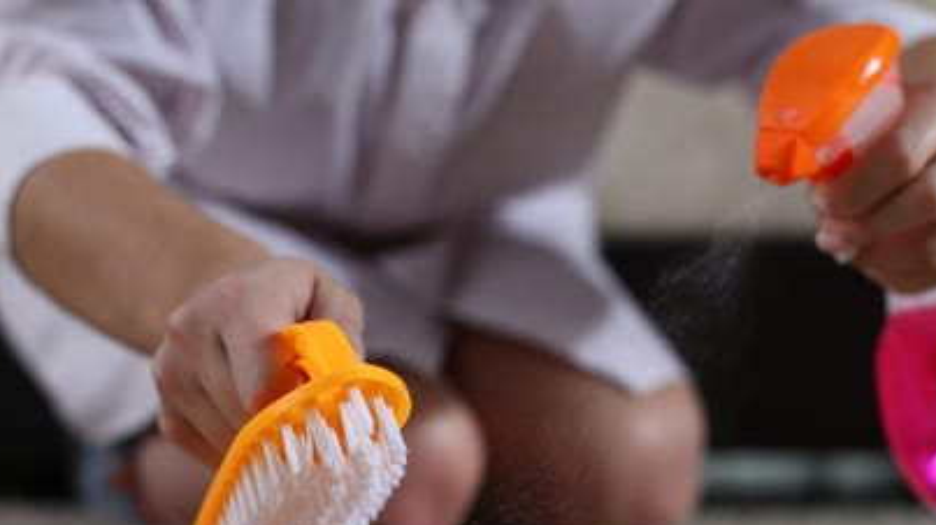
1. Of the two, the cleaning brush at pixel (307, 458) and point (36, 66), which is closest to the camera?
cleaning brush at pixel (307, 458)
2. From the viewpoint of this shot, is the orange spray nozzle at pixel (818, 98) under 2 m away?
yes
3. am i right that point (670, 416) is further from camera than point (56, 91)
yes
